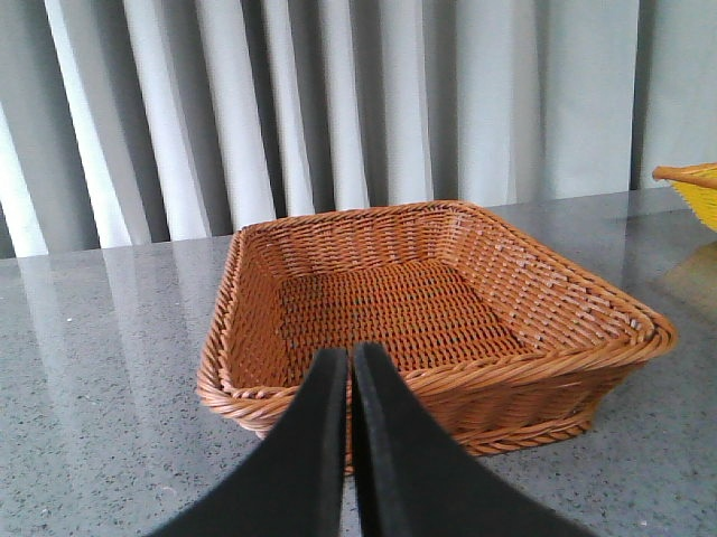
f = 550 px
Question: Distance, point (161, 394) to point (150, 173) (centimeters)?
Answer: The 3D distance between point (161, 394) and point (150, 173) comes to 46.3 centimeters.

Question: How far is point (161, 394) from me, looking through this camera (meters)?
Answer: The z-distance from the camera to point (161, 394) is 0.383 meters.

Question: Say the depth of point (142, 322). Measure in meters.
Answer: In camera coordinates, point (142, 322) has a depth of 0.504 meters.

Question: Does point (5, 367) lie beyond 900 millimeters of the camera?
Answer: Nope

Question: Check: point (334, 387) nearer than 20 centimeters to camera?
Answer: Yep

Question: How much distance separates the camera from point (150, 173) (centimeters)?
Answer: Seen from the camera, point (150, 173) lies at a depth of 77.0 centimeters.

